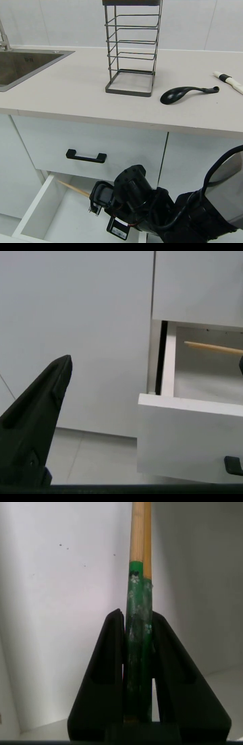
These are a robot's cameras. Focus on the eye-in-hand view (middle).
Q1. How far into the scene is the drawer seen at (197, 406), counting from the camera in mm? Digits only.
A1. 271

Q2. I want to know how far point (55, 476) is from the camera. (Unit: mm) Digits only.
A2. 692

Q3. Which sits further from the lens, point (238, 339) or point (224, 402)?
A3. point (238, 339)

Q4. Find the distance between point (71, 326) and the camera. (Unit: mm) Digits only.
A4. 451

